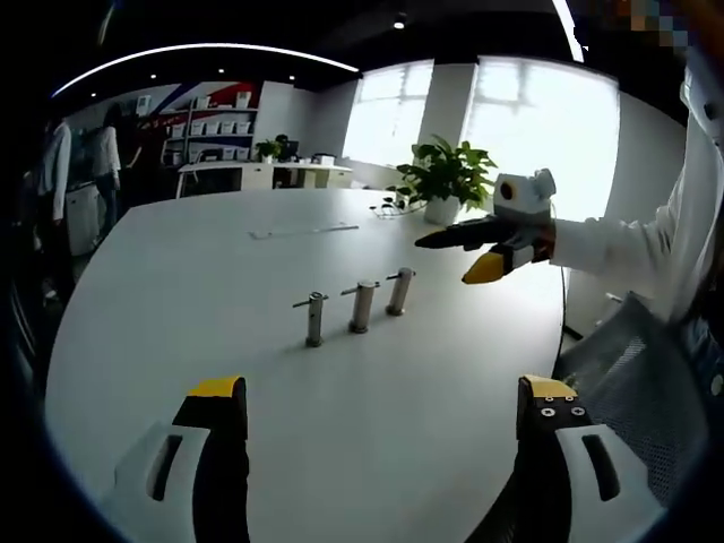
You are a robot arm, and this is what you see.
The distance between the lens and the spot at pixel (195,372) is 17 centimetres.
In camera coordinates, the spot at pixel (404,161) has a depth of 316 centimetres.
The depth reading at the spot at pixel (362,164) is 374 centimetres.
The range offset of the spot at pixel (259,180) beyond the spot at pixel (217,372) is 233 centimetres.
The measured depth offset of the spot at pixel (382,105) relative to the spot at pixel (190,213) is 266 centimetres.
